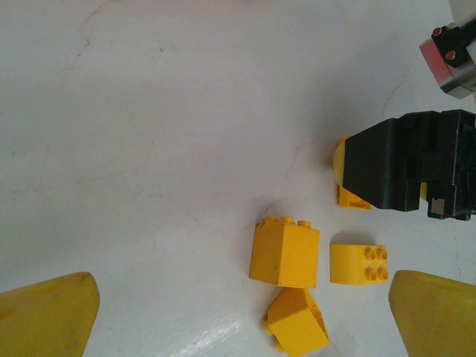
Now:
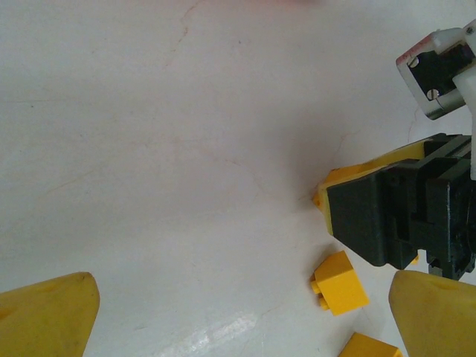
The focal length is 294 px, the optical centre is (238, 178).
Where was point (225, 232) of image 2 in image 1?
[151, 281]
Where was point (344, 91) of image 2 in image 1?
[298, 94]
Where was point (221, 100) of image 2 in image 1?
[139, 122]
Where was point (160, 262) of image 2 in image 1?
hidden
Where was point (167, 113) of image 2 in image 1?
[65, 147]
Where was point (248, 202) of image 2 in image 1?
[180, 241]
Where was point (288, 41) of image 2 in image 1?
[225, 43]
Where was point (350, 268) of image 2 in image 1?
[305, 306]
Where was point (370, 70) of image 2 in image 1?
[329, 67]
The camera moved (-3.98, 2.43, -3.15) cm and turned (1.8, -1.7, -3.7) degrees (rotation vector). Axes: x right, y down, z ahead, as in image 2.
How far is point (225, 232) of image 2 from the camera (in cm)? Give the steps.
Match in image 1: (151, 281)
Lens distortion: small
With the camera's turn undone = (151, 281) rotated by (-1.8, 1.7, 3.7) degrees = (153, 285)
Disparity in x = 153 − 225 = -72 px
Pixels from centre = 153 − 238 = -85 px
Depth = (focal length × move right − pixels from centre × move ahead) ÷ disparity = (294 × (-3.98) − (-85) × (-3.15)) ÷ (-72) = (-1170.12 − 267.75) ÷ (-72) = -1437.87 ÷ (-72) = 20.0 cm
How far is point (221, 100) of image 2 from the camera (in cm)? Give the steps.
Match in image 1: (139, 122)
Lens distortion: small
With the camera's turn undone = (139, 122) rotated by (-1.8, 1.7, 3.7) degrees = (153, 126)
Disparity in x = 153 − 221 = -68 px
Pixels from centre = 153 − 238 = -85 px
Depth = (focal length × move right − pixels from centre × move ahead) ÷ disparity = (294 × (-3.98) − (-85) × (-3.15)) ÷ (-68) = (-1170.12 − 267.75) ÷ (-68) = -1437.87 ÷ (-68) = 21.1 cm
